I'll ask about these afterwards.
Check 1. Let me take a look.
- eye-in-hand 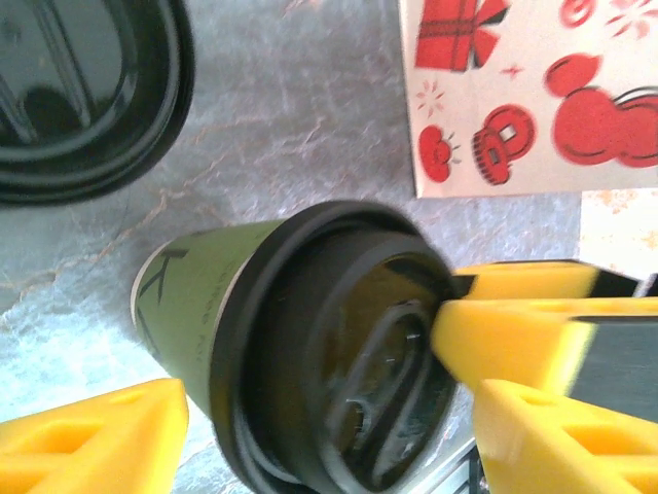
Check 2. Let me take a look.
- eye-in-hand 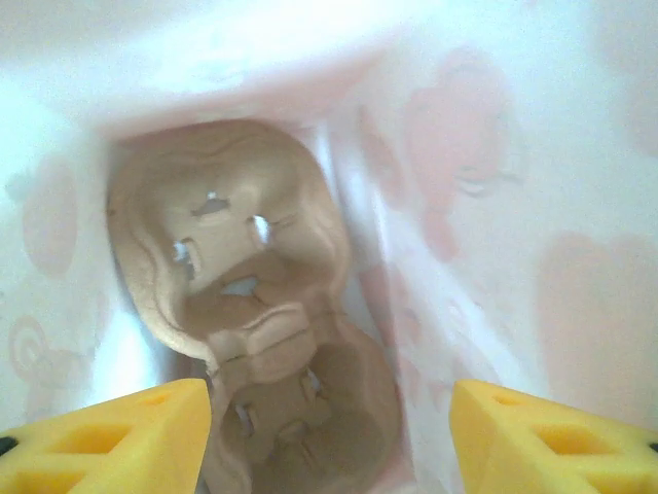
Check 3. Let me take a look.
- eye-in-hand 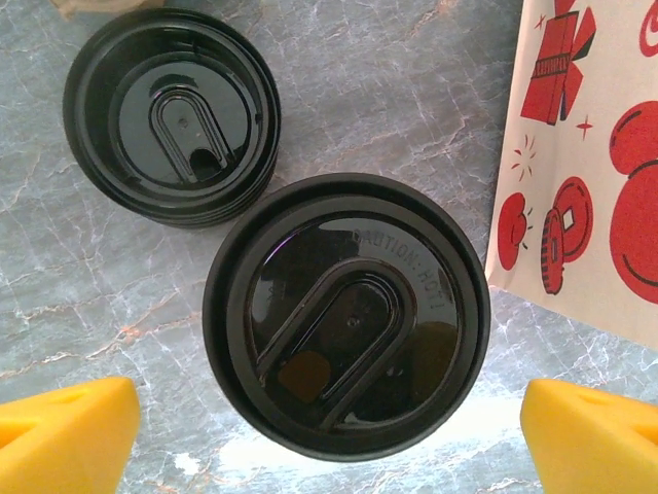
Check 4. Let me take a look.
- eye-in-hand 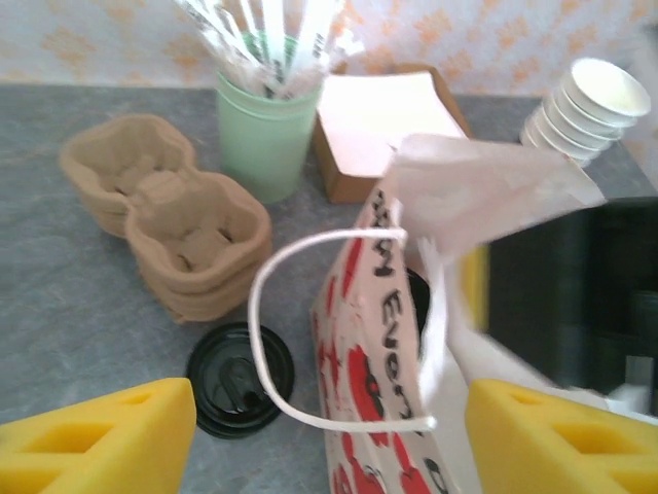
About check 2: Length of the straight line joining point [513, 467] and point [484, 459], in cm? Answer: 1.2 centimetres
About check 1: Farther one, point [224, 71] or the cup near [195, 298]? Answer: point [224, 71]
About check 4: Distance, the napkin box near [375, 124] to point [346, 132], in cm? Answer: 4.8 centimetres
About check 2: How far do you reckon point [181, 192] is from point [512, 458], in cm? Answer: 14.4 centimetres
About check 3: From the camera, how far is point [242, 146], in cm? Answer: 19.1 centimetres
